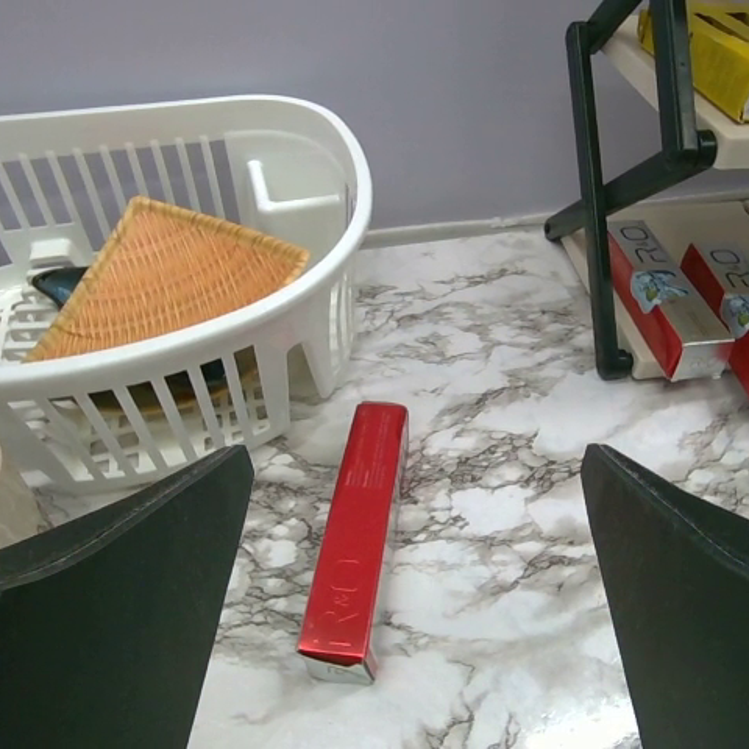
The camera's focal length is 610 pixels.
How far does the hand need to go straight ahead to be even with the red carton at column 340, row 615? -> The along-axis distance from the fingertips to the red carton at column 340, row 615 works out to 0.044 m.
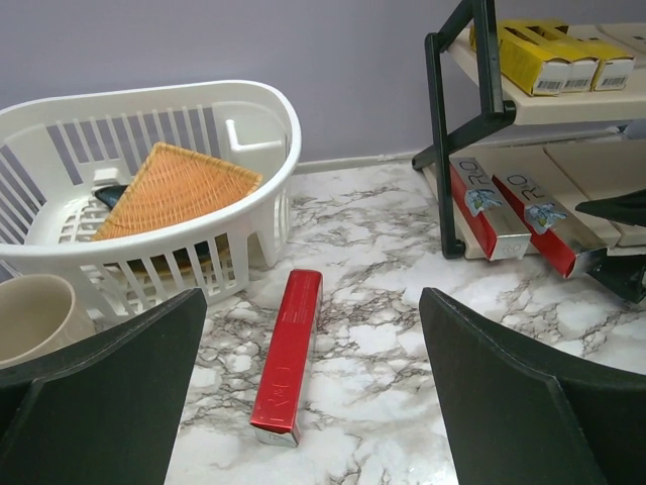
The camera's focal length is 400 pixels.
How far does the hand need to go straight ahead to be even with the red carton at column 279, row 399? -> The along-axis distance from the fingertips to the red carton at column 279, row 399 works out to 0.048 m.
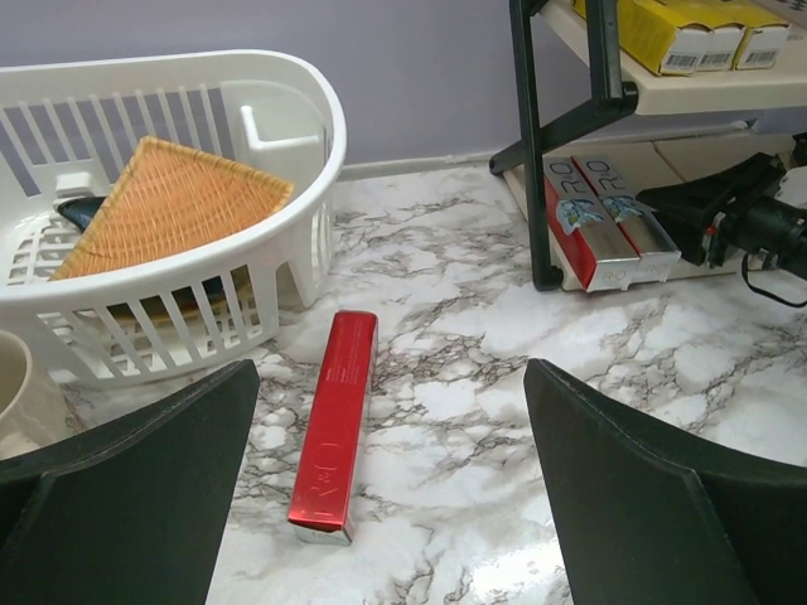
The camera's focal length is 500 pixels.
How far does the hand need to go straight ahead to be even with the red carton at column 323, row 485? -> The along-axis distance from the fingertips to the red carton at column 323, row 485 works out to 0.047 m.
